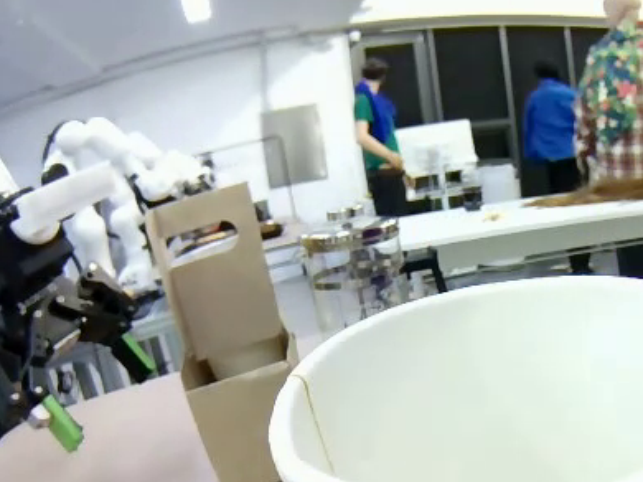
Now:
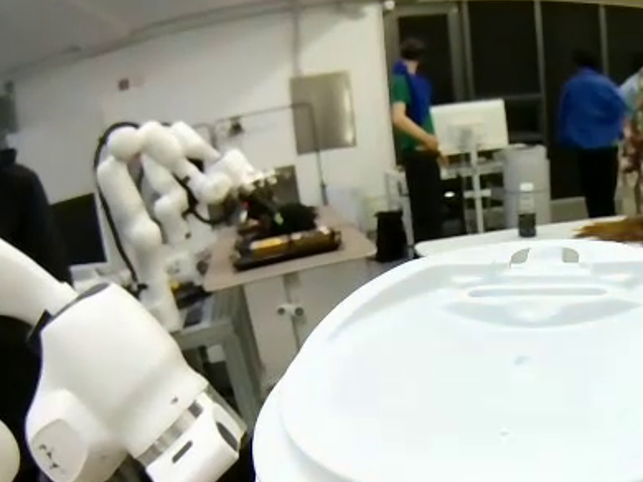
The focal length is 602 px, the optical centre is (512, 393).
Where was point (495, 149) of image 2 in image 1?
[462, 169]
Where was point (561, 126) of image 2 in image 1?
[527, 141]
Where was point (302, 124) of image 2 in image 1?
[273, 157]
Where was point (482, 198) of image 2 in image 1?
hidden
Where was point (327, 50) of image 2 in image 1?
[295, 83]
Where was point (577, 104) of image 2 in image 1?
[541, 117]
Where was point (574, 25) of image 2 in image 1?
[539, 46]
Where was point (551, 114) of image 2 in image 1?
[519, 135]
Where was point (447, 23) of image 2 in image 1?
[414, 53]
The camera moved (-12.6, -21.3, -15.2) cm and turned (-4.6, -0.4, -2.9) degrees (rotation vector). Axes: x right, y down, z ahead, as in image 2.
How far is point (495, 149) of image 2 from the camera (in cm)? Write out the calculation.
In image 1: (462, 169)
Lens distortion: too large to triangulate
Depth ≈ 500.3 cm
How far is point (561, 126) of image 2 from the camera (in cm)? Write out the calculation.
In image 1: (527, 141)
Lens distortion: too large to triangulate
Depth ≈ 436.9 cm
